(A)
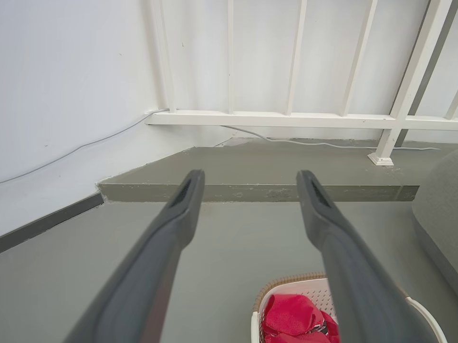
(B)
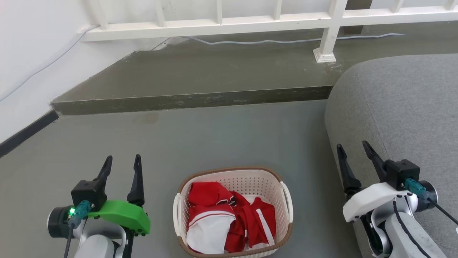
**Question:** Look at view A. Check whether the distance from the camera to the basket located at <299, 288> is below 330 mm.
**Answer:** No.

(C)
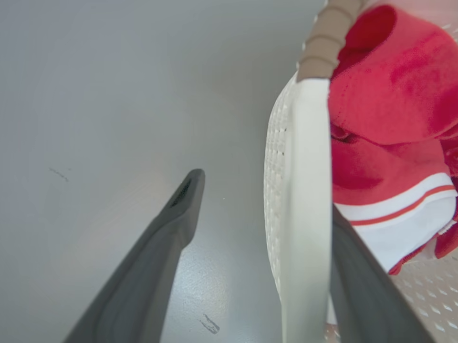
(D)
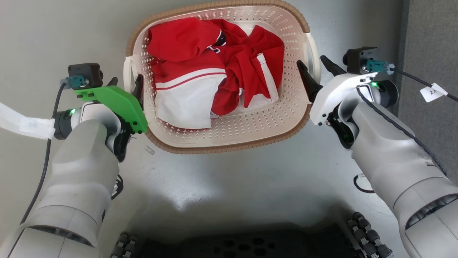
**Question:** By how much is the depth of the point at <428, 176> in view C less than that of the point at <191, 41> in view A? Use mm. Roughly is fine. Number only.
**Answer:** 629

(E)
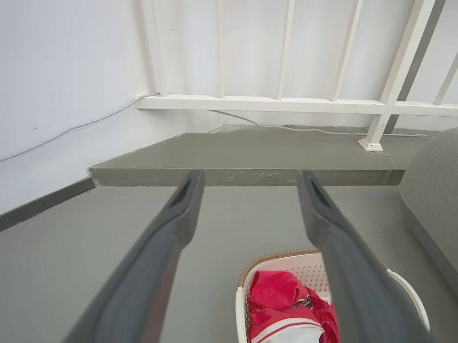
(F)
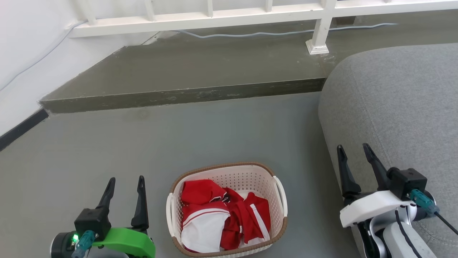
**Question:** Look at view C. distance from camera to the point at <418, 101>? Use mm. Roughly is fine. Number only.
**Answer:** 110

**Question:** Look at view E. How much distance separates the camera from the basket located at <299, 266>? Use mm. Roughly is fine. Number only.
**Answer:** 466

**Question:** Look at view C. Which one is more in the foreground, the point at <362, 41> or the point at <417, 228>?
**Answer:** point at <362, 41>

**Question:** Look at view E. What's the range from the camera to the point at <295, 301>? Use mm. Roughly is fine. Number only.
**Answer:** 417

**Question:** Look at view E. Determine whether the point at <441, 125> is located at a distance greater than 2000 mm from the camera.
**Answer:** No.

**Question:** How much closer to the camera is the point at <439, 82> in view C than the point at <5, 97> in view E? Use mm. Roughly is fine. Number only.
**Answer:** 437

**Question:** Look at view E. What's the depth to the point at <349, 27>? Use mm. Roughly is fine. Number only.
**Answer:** 636

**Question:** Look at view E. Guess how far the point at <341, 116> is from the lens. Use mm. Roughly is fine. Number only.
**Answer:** 1010

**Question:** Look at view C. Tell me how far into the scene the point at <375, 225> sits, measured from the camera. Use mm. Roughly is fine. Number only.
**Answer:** 116

